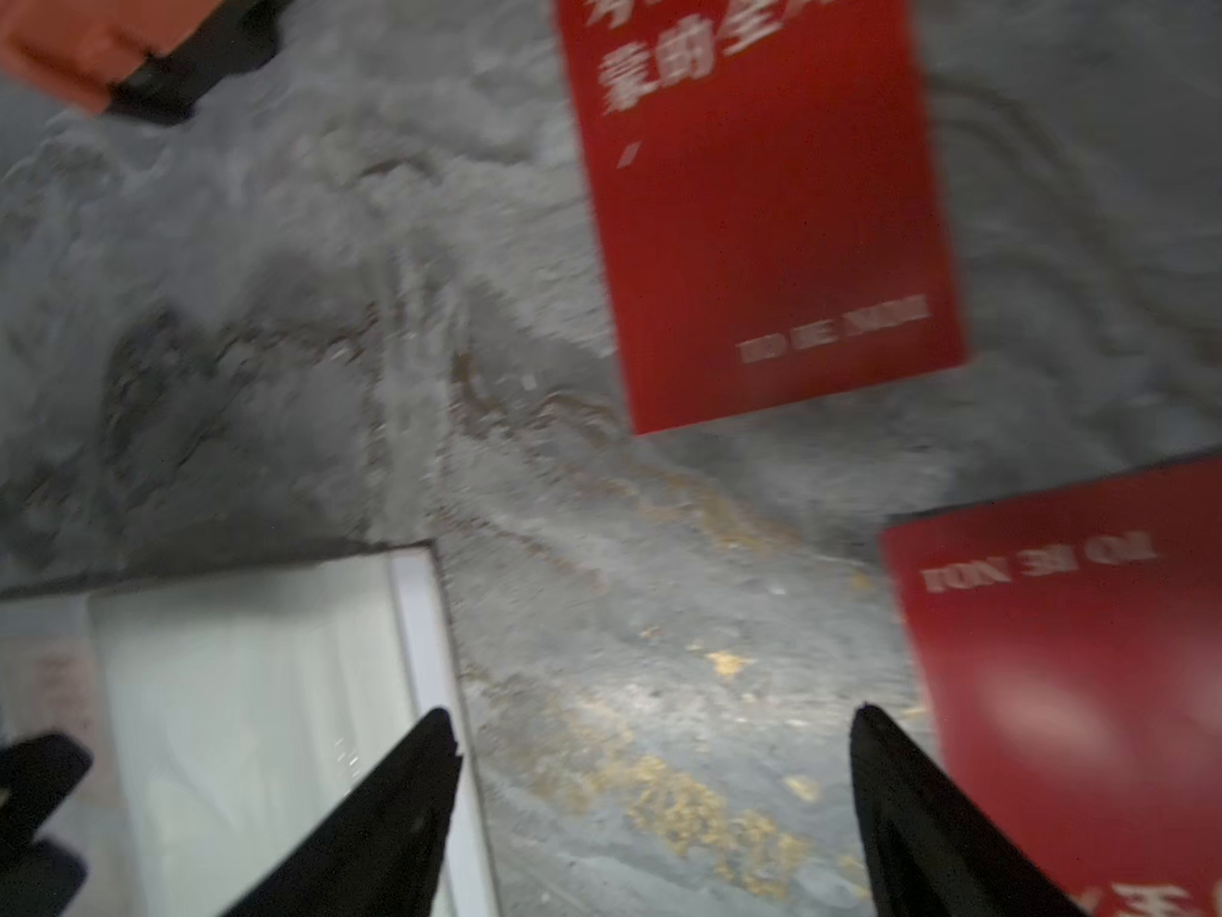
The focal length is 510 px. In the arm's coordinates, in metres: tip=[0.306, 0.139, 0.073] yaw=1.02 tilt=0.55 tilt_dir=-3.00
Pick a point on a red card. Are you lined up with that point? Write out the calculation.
Red card: pixel (768, 212)
Where the gripper would land: (738, 617)
Error right in the image ~ 0.009 m
Error up in the image ~ 0.110 m
Image right, in the arm's axes = (cos(yaw), sin(yaw)) = (cos(1.02), sin(1.02)) = (0.523, 0.852)
Image up, in the arm's axes = (-sin(yaw), cos(yaw)) = (-0.852, 0.523)
Move = error right * image right + error up * image up = 0.009 * (0.523, 0.852) + 0.110 * (-0.852, 0.523) = (-0.089, 0.065) m
Goal = tip + move = (0.306, 0.139) + (-0.089, 0.065) = (0.217, 0.204) m
Length of the move = sqrt((-0.089)**2 + 0.065**2) = 0.110 m
Lined up (within 0.02 m)? 0.110 >= 0.02, so no
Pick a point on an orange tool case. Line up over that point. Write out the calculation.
Orange tool case: pixel (132, 59)
Where the gripper would land: (738, 617)
Error right in the image ~ -0.223 m
Error up in the image ~ 0.181 m
Image right, in the arm's axes = (cos(yaw), sin(yaw)) = (cos(1.02), sin(1.02)) = (0.523, 0.852)
Image up, in the arm's axes = (-sin(yaw), cos(yaw)) = (-0.852, 0.523)
Move = error right * image right + error up * image up = -0.223 * (0.523, 0.852) + 0.181 * (-0.852, 0.523) = (-0.271, -0.095) m
Goal = tip + move = (0.306, 0.139) + (-0.271, -0.095) = (0.035, 0.044) m
Length of the move = sqrt((-0.271)**2 + (-0.095)**2) = 0.287 m
Already lined up (within 0.02 m)? 0.287 >= 0.02, so no
